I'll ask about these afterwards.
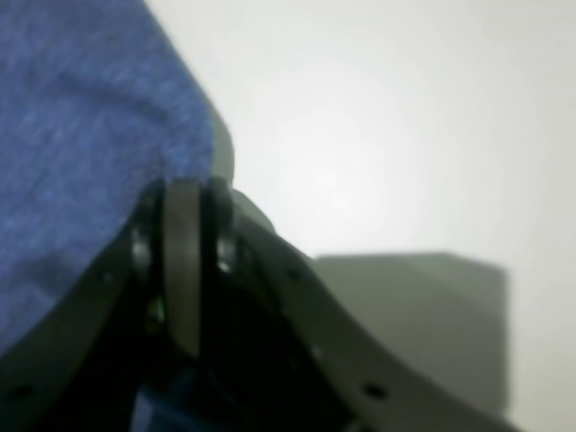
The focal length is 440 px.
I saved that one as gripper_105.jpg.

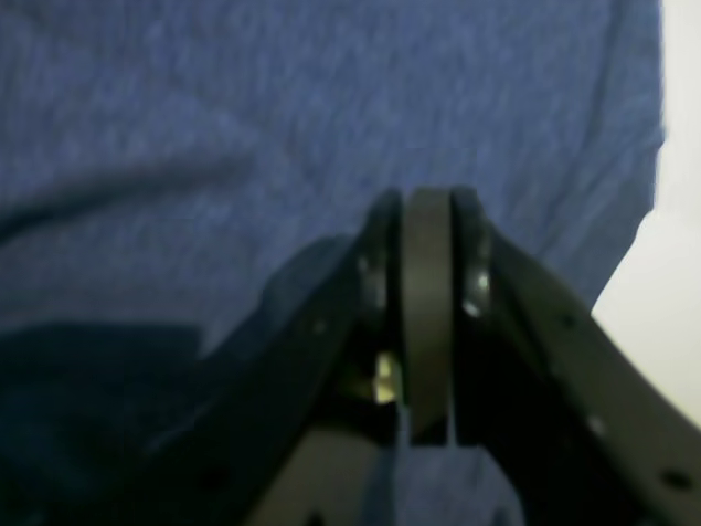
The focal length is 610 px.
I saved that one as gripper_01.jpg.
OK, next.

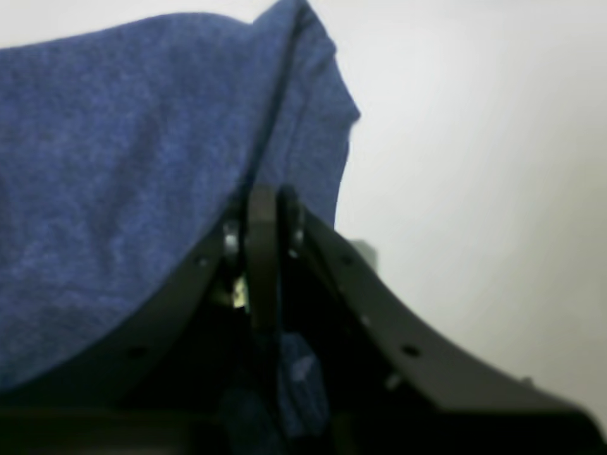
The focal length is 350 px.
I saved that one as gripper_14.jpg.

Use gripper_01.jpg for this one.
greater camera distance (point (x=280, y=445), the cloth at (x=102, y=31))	The cloth at (x=102, y=31)
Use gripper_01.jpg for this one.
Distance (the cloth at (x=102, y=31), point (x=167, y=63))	1.3 centimetres
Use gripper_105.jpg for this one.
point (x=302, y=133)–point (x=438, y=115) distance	3.2 centimetres
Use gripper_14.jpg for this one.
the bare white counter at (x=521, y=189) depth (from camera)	13.2 centimetres
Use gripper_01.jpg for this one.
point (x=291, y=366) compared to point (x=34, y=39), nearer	Point (x=291, y=366)
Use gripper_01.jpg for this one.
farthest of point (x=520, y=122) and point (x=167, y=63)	Point (x=520, y=122)
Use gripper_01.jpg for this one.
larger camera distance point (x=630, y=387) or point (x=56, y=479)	Point (x=56, y=479)
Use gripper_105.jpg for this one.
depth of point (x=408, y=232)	11.1 centimetres
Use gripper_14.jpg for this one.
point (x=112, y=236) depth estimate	11.6 centimetres
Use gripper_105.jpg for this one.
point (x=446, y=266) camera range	11.0 centimetres
